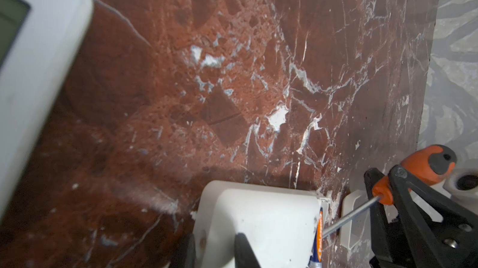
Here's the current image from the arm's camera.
To be in line with the orange-handled screwdriver at <430, 163>, the fingertips should slide 21.3 cm to the right.
Depth-wise, along the approach, the orange-handled screwdriver at <430, 163> lies in front of the fingers by 9.8 cm.
